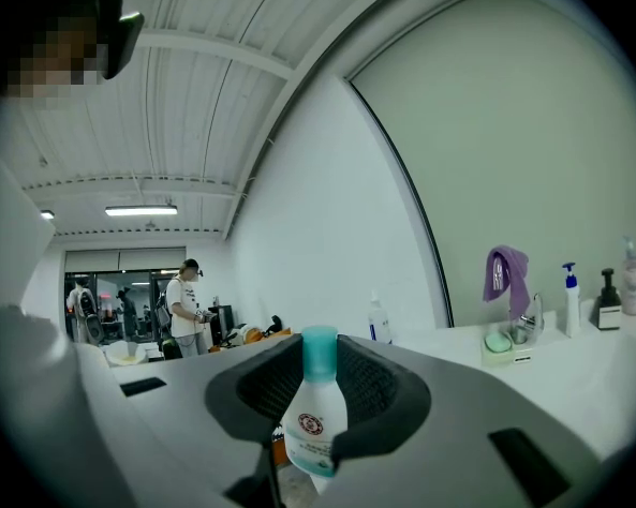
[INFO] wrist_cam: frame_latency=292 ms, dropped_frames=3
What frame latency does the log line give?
292 ms
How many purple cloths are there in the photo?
One
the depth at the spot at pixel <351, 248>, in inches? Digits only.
30.9
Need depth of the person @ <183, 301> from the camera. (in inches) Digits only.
48.4
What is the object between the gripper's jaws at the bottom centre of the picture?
A white bottle with a teal cap
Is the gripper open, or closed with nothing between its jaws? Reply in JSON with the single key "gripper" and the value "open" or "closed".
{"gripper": "open"}
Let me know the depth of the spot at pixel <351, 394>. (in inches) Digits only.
3.1
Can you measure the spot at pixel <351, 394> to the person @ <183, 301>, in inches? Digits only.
68.8
